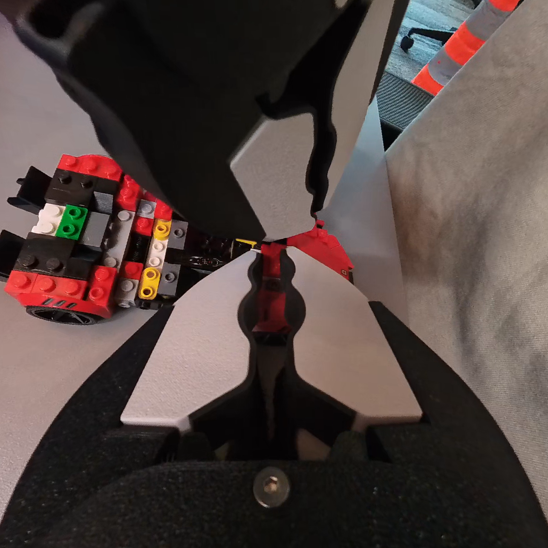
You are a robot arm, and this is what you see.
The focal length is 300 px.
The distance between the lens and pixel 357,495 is 1.9 in.
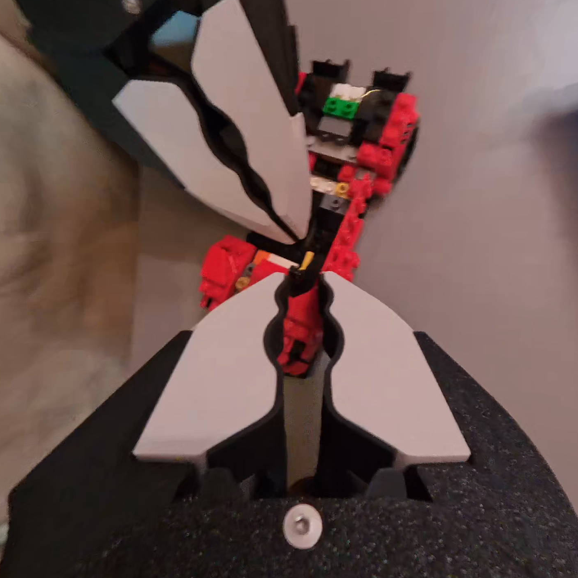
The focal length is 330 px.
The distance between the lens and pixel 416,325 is 6.1 in.
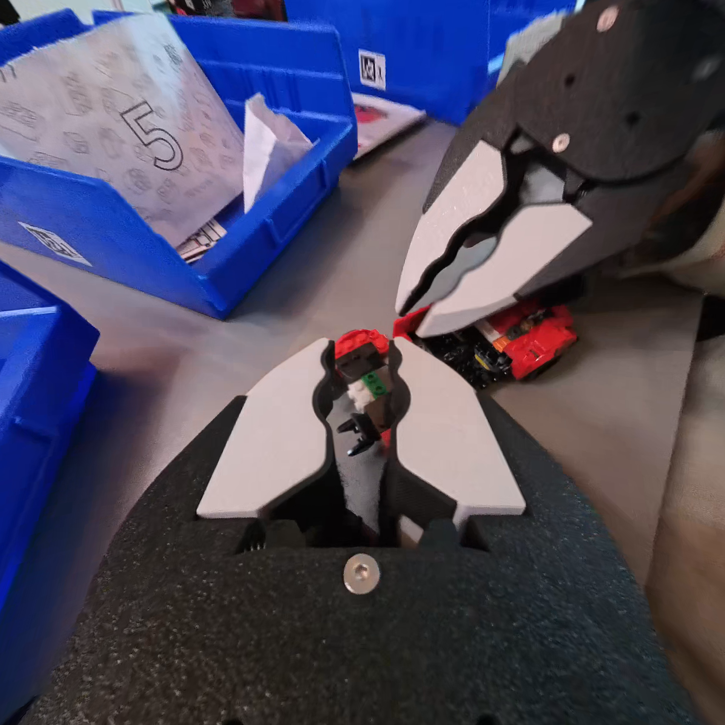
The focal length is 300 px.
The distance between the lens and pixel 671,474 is 6.3 in.
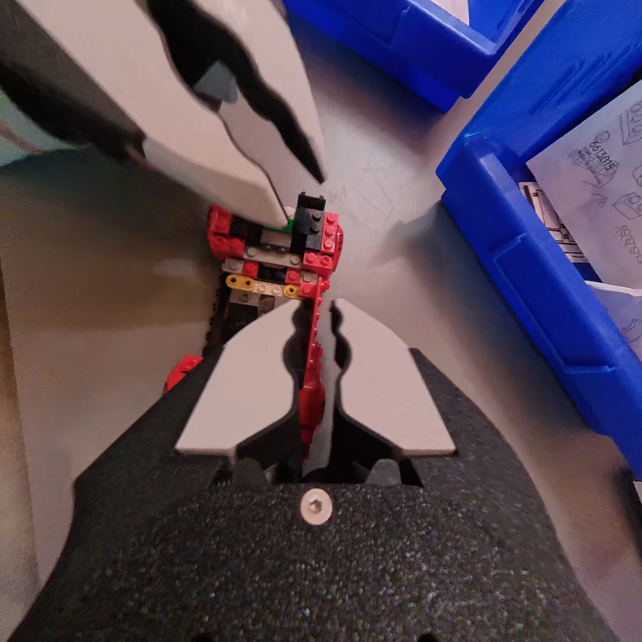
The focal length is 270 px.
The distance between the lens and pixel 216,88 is 4.9 in.
